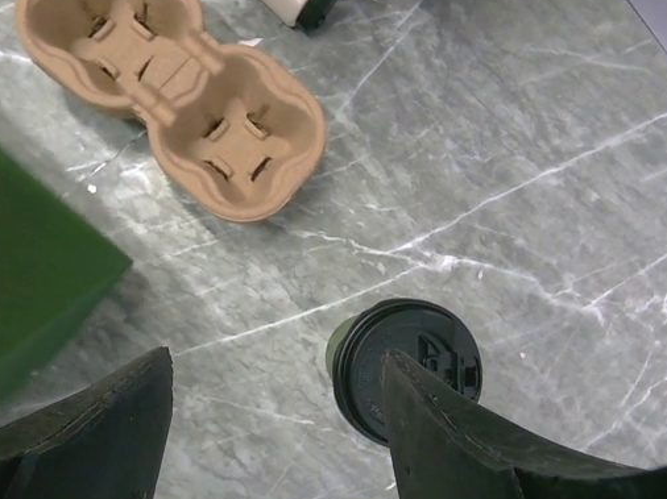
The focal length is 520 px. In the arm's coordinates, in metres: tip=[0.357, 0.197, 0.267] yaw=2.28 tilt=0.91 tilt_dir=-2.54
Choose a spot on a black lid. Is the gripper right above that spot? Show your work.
Black lid: at (419, 329)
Spot straight below the gripper: (250, 326)
Offset right in the picture ≈ 0.093 m
Offset up in the picture ≈ 0.001 m
Picture right, in the arm's axes = (cos(yaw), sin(yaw)) = (cos(2.28), sin(2.28)) = (-0.651, 0.759)
Picture up, in the arm's axes = (-sin(yaw), cos(yaw)) = (-0.759, -0.651)
Move = offset right · picture right + offset up · picture up = 0.093 · (-0.651, 0.759) + 0.001 · (-0.759, -0.651) = (-0.061, 0.070) m
Target = tip + move = (0.357, 0.197) + (-0.061, 0.070) = (0.296, 0.267) m
Length of the move = √((-0.061)² + 0.070²) = 0.093 m
Lined up (within 0.02 m)? 0.093 ≥ 0.02, so no
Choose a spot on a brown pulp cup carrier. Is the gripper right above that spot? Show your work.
Brown pulp cup carrier: at (237, 129)
Spot straight below the gripper: (250, 326)
Offset right in the picture ≈ -0.010 m
Offset up in the picture ≈ 0.147 m
Picture right, in the arm's axes = (cos(yaw), sin(yaw)) = (cos(2.28), sin(2.28)) = (-0.651, 0.759)
Picture up, in the arm's axes = (-sin(yaw), cos(yaw)) = (-0.759, -0.651)
Move = offset right · picture right + offset up · picture up = -0.010 · (-0.651, 0.759) + 0.147 · (-0.759, -0.651) = (-0.105, -0.103) m
Target = tip + move = (0.357, 0.197) + (-0.105, -0.103) = (0.252, 0.094) m
Length of the move = √((-0.105)² + (-0.103)²) = 0.147 m
Lined up (within 0.02 m)? 0.147 ≥ 0.02, so no
